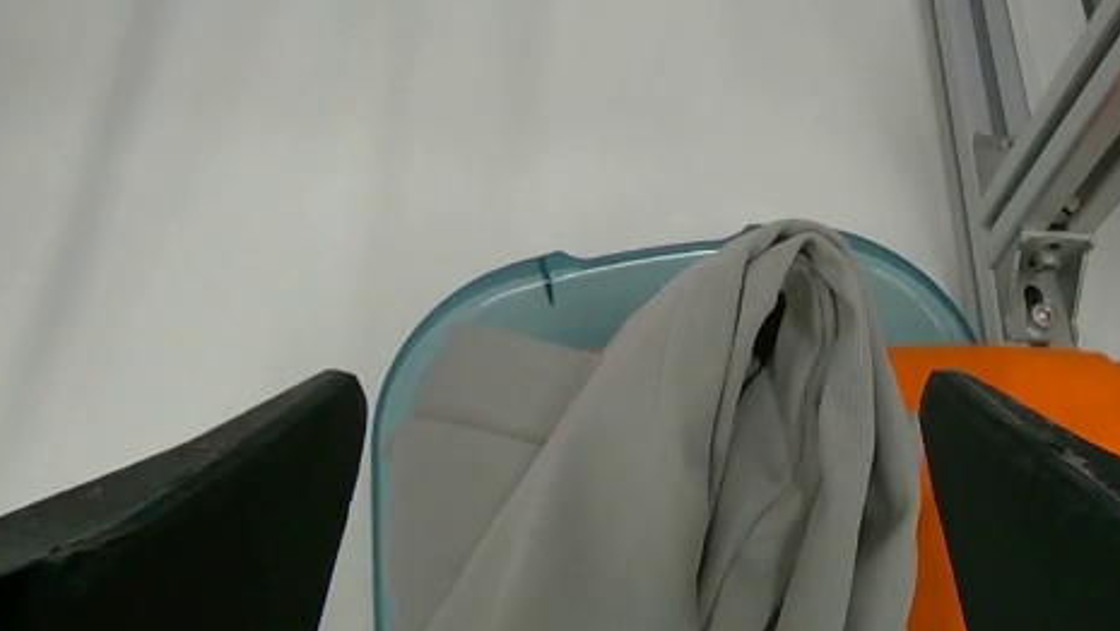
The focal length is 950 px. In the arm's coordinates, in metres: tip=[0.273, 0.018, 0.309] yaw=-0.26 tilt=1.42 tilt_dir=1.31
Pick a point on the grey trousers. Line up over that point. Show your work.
Grey trousers: pixel (656, 533)
Going straight down, the gripper lands at: (629, 560)
Error right in the picture ≈ 0.008 m
Error up in the picture ≈ 0.006 m
Picture right, in the arm's axes = (cos(yaw), sin(yaw)) = (cos(-0.26), sin(-0.26)) = (0.966, -0.257)
Picture up, in the arm's axes = (-sin(yaw), cos(yaw)) = (0.257, 0.966)
Move = error right · picture right + error up · picture up = 0.008 · (0.966, -0.257) + 0.006 · (0.257, 0.966) = (0.009, 0.004) m
New position = tip + move = (0.273, 0.018) + (0.009, 0.004) = (0.282, 0.022) m
Distance to move = √(0.009² + 0.004²) = 0.010 m
Lined up before moving (within 0.02 m)? 0.010 < 0.02, so yes
